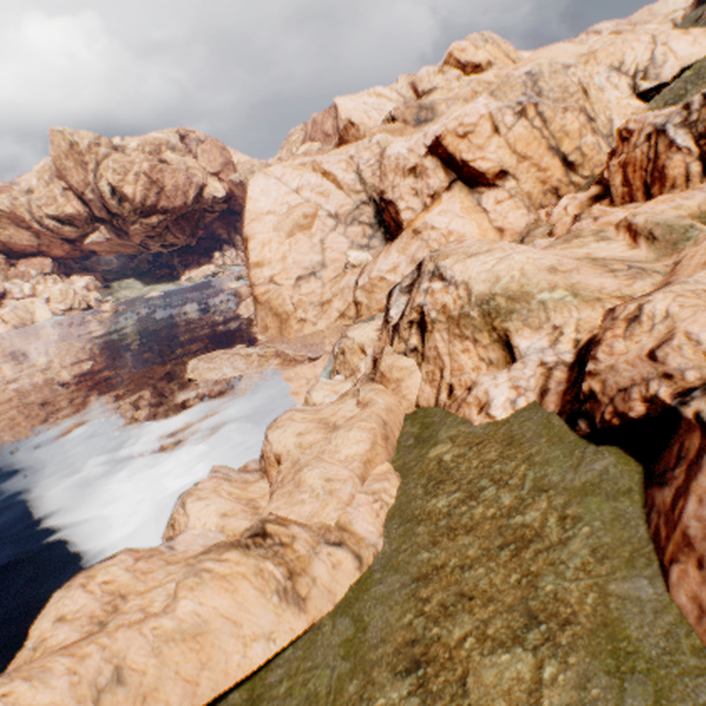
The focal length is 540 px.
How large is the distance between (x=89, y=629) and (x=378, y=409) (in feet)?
46.8

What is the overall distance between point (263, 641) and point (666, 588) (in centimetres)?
1037

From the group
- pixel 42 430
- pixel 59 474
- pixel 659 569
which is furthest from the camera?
pixel 42 430

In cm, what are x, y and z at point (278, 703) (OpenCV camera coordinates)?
(-189, 897, 1421)

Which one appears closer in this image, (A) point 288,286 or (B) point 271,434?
(B) point 271,434

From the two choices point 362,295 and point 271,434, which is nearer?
point 271,434

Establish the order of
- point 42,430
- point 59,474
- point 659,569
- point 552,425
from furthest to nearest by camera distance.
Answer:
point 42,430 → point 59,474 → point 552,425 → point 659,569

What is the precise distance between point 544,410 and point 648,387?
19.2 feet

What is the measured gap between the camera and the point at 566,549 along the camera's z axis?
1430cm

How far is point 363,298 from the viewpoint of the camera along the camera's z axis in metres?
58.8

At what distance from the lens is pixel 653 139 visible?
42.3m

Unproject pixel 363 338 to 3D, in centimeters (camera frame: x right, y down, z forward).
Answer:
(79, -104, 3633)

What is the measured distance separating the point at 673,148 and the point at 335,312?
3598 centimetres

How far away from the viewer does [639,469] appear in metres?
15.4

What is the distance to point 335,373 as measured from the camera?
127ft

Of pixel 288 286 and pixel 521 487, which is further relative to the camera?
pixel 288 286

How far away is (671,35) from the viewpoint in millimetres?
68998

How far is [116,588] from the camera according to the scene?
663 inches

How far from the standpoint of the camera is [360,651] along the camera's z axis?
14.5 meters

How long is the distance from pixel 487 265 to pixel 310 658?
18.7 m

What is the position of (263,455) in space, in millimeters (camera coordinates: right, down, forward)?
(-4527, 5194, 27766)

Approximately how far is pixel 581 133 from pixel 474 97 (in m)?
15.3

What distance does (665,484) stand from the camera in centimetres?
1369
